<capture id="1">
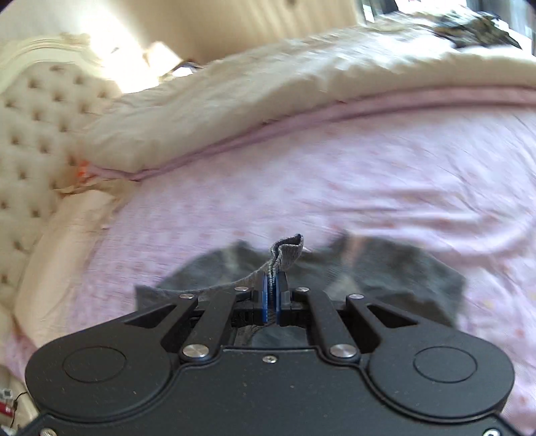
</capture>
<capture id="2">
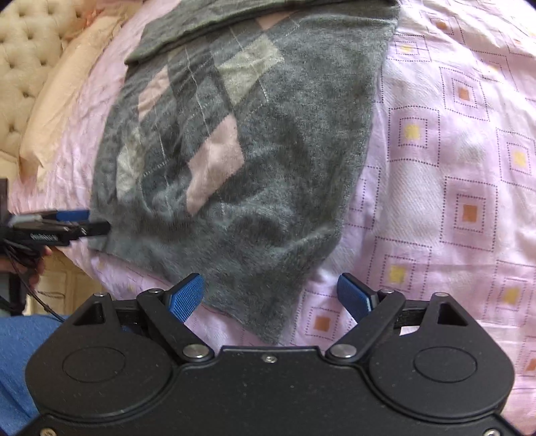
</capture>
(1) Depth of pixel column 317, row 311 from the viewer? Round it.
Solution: About 15 centimetres.
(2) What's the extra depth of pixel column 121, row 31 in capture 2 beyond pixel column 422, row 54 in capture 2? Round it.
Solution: About 39 centimetres.
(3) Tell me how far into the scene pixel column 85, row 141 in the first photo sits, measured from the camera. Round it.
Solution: About 71 centimetres.
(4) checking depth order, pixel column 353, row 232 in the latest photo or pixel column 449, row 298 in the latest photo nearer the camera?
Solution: Pixel column 449, row 298 in the latest photo.
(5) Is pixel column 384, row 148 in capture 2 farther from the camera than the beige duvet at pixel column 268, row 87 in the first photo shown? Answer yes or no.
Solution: No.
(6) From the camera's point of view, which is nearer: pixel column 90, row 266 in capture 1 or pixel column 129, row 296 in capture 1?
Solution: Pixel column 129, row 296 in capture 1.
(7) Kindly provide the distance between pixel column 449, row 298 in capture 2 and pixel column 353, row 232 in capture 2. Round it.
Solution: About 7 centimetres.
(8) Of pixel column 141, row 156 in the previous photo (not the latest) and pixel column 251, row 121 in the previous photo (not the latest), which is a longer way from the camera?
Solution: Pixel column 141, row 156 in the previous photo (not the latest).
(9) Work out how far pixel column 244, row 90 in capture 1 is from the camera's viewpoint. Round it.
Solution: About 63 centimetres.
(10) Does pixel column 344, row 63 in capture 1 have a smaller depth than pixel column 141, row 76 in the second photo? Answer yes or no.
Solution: No.
